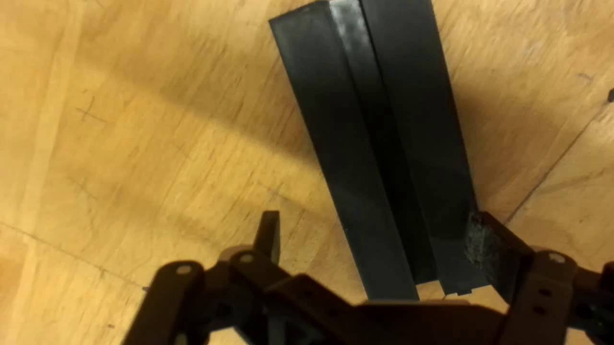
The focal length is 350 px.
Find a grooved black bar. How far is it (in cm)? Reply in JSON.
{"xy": [303, 28], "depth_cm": 14.6}
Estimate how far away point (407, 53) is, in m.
0.148
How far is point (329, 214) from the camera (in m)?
0.187
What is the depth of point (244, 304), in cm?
11.6
